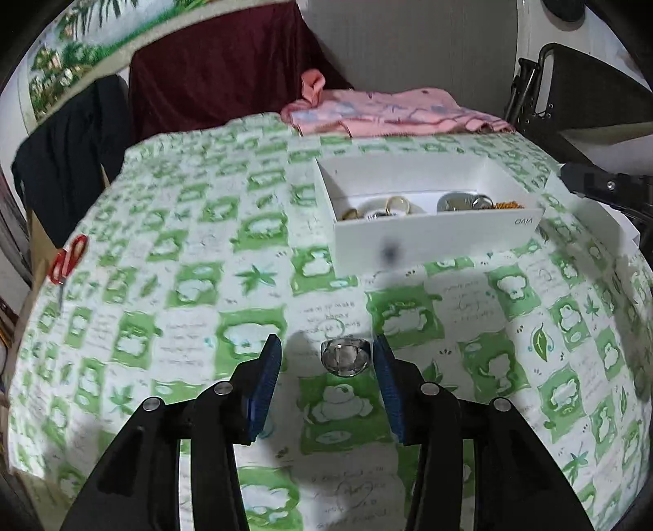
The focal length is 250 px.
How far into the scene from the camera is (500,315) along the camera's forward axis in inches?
5.49

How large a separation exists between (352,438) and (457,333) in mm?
86

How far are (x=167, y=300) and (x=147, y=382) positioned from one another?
64 millimetres

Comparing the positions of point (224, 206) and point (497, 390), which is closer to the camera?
point (497, 390)

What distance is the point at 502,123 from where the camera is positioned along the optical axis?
0.406 meters

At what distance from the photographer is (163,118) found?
0.407 metres

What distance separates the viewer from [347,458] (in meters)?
0.097

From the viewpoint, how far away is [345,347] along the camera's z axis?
0.423ft

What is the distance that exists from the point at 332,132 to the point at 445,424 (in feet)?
1.272

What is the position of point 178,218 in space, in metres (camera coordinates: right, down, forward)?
(-0.159, -0.063, 0.227)

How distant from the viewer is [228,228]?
207 millimetres

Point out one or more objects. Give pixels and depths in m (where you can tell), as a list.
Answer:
- dark chair (588,94)
- box (433,239): 0.154 m
- silver ring (345,356)

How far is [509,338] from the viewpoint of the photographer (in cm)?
12.8

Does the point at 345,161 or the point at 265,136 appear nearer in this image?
the point at 345,161

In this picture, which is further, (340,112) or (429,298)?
(340,112)

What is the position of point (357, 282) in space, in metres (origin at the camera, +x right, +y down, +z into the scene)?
(0.019, 0.003, 0.164)

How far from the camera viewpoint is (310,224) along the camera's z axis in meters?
0.203

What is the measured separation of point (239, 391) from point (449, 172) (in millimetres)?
254
